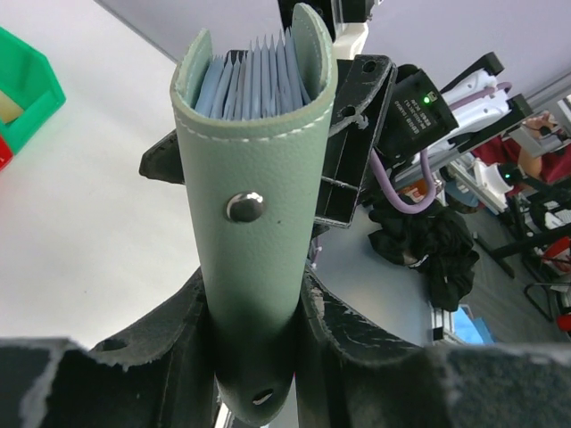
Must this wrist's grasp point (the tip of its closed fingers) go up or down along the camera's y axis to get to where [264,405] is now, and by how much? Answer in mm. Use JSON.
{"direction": "down", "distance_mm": 40}

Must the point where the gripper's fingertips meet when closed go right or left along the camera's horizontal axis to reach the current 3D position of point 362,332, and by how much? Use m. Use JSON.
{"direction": "right", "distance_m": 0.028}

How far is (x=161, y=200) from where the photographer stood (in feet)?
1.905

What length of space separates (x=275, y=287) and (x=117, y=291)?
0.455 meters

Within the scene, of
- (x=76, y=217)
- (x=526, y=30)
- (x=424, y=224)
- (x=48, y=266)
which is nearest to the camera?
(x=48, y=266)

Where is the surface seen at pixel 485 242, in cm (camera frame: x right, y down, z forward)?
(183.0, 26.7, 365.5)

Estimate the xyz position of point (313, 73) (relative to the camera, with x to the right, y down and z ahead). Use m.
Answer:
(0.005, -0.028, 0.078)

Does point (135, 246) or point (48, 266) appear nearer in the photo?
point (48, 266)

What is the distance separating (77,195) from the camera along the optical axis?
1.633 feet

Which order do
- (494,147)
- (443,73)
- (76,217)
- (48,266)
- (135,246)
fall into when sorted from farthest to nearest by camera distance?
1. (494,147)
2. (443,73)
3. (135,246)
4. (76,217)
5. (48,266)

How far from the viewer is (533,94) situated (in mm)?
741

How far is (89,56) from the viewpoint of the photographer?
2.008 ft

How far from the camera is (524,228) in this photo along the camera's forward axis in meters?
4.125

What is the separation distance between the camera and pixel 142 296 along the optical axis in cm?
49.8

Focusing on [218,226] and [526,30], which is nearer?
[218,226]

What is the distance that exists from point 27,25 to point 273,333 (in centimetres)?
68.9

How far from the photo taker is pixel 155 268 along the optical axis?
0.526 meters

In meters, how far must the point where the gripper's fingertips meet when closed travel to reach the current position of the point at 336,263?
0.646

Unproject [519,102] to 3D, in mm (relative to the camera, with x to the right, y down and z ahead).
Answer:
(274, -130, 469)

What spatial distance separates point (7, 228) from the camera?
1.402 ft

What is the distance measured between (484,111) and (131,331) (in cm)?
47.3

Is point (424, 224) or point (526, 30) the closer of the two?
point (526, 30)

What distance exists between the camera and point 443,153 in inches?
22.60

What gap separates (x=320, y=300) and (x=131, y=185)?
1.707 ft

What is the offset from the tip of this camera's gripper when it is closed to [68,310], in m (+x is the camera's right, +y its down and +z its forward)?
(-0.242, 0.094, 0.283)

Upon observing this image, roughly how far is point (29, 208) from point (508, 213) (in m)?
4.610
